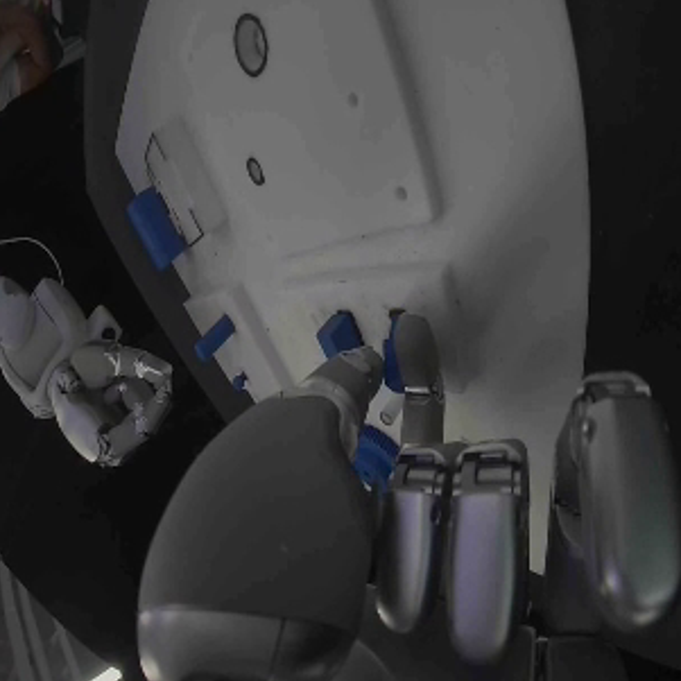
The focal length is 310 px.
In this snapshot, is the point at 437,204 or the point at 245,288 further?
the point at 245,288

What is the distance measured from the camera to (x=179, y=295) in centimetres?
40.0

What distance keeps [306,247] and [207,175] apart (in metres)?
0.10

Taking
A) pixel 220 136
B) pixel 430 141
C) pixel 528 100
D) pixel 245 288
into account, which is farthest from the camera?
pixel 245 288

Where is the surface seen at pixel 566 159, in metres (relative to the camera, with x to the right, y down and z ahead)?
(0.062, -0.045, 0.069)

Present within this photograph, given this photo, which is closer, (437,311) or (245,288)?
(437,311)

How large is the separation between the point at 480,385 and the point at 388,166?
0.09 metres

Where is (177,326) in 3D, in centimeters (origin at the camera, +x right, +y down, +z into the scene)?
(-28.8, -2.7, 51.0)

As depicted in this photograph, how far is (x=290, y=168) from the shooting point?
0.13m

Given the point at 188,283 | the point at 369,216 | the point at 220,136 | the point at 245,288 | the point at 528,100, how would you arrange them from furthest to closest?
1. the point at 188,283
2. the point at 245,288
3. the point at 220,136
4. the point at 369,216
5. the point at 528,100

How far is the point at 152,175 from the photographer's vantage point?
0.710ft

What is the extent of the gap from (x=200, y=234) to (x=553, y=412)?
8.58 inches

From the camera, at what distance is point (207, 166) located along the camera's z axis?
0.612ft

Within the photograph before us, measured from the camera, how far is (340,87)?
0.311ft

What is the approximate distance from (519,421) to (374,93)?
0.12 metres

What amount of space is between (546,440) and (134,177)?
0.40 meters

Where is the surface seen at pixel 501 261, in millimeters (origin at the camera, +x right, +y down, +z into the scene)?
(55, -24, 99)

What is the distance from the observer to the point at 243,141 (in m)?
0.14

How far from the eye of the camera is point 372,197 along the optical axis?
0.366ft

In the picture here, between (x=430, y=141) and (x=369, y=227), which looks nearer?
(x=430, y=141)

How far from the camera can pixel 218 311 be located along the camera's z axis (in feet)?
0.88

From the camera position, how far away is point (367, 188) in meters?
0.11

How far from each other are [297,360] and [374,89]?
7.14 inches
